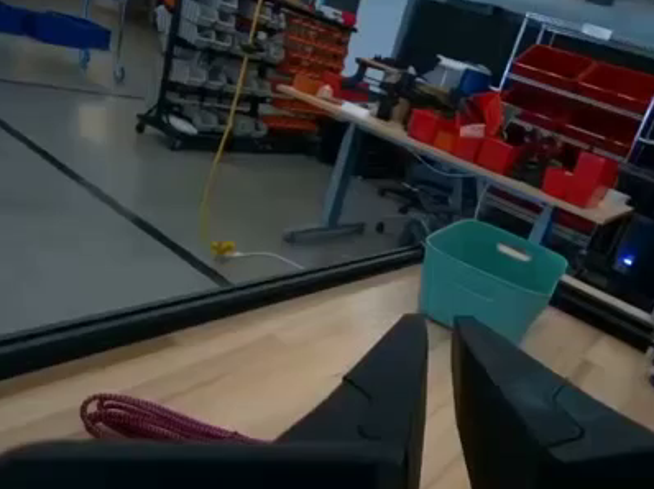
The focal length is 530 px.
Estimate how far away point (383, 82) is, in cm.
285.1
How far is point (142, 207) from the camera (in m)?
2.800
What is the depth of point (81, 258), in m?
2.155
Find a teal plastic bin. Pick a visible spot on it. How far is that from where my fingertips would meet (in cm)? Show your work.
Where the fingertips would meet: pixel (447, 345), depth: about 11.0 cm
Teal plastic bin: pixel (487, 289), depth: about 53.6 cm
Ahead = object depth - fingertip depth = 53.6 - 11.0 = 42.6 cm
Right of the fingertips: about 8.0 cm
Down from the fingertips: about 1.8 cm
Total distance = sqrt(ahead^2 + right^2 + down^2) = sqrt(42.6^2 + 8.0^2 + 1.8^2) = 43.4 cm
